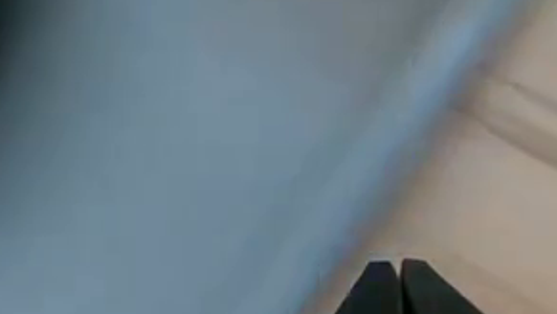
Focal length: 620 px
At what distance from the camera does the spot at (100, 182) appear, in cm? Digits only.
18.6

Depth of the spot at (481, 12) from the viewer, in cm? Digits only.
15.4

Based on this photo, what's the distance between the spot at (52, 209) and the spot at (485, 242), in cm? Digits only.
12.4

the depth at the spot at (52, 209), in cm? Digits only.
19.1

Find out if the spot at (289, 307) is farther than 30 cm from the camera
(yes/no)
No

